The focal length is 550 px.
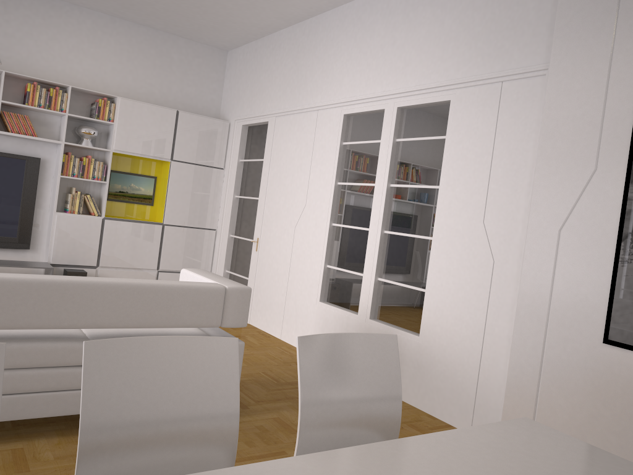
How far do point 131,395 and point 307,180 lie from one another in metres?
4.30

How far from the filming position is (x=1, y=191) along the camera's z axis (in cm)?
616

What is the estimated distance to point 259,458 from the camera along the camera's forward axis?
299 centimetres

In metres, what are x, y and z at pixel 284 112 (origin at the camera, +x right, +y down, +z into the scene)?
(-0.37, -1.29, 6.24)

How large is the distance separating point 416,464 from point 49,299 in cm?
214

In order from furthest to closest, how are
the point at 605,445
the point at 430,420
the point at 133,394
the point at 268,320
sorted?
the point at 268,320 → the point at 430,420 → the point at 605,445 → the point at 133,394

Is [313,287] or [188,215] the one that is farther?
[188,215]

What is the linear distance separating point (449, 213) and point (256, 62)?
3906mm

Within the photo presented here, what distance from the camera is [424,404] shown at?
4.13 m

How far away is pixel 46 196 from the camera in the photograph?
6.50 m

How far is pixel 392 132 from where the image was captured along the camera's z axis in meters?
4.73

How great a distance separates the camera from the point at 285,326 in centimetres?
581

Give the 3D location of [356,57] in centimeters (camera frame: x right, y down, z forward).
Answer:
(39, -161, 525)

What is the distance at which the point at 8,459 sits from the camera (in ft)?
8.66

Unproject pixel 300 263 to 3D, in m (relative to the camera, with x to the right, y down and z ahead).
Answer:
(-0.16, 0.39, 5.69)

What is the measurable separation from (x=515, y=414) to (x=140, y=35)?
245 inches

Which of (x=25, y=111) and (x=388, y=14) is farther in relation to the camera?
(x=25, y=111)

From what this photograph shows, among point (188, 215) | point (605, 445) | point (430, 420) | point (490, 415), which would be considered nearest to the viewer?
point (605, 445)

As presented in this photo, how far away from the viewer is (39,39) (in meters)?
6.39

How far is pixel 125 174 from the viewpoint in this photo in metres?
6.98

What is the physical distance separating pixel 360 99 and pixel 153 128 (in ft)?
9.90

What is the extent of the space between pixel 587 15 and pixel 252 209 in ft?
16.8
